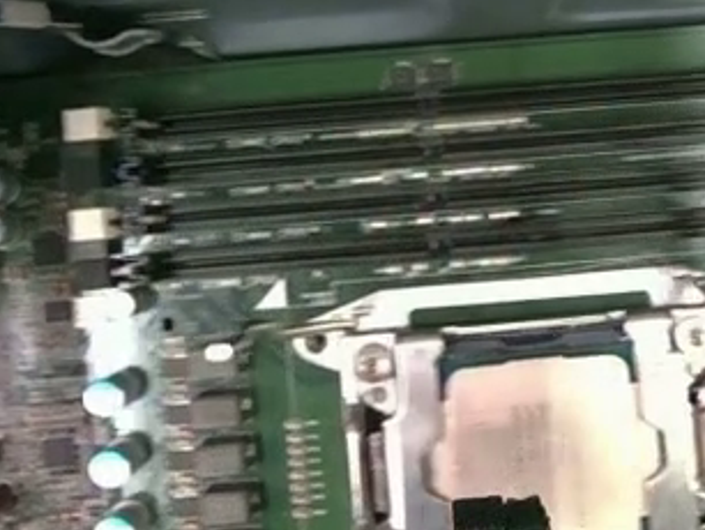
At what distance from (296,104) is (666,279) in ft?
0.294

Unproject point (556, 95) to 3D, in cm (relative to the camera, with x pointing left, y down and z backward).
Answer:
(-4.5, -3.7, -19.5)

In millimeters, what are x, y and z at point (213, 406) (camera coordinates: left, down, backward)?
(29, 29, -201)

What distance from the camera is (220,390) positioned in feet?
0.665

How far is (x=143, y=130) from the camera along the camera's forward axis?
0.655 feet

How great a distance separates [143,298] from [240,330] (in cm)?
2.2

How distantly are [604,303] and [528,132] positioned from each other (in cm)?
4.1

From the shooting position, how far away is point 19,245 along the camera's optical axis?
209mm

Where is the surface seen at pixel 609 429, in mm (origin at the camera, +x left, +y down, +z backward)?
(-55, 35, -193)

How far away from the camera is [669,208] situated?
0.194 m

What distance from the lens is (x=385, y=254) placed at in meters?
0.201

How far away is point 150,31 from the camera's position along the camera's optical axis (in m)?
0.182

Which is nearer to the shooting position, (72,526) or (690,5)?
(690,5)

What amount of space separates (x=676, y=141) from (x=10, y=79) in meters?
0.147

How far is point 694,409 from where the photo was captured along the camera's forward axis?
0.633 ft

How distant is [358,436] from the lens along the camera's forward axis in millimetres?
201

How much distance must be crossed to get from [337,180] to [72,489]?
3.50 inches

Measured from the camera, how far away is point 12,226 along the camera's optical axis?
0.208 metres

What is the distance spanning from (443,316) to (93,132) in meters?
0.082
